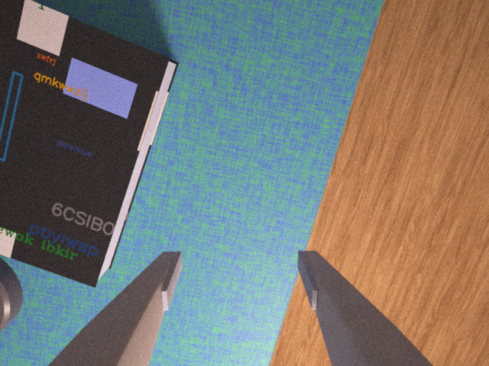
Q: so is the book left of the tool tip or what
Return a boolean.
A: true
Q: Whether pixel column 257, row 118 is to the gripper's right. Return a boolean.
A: true
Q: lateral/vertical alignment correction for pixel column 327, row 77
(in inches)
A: I'd say 2.7 in right and 3.4 in up.
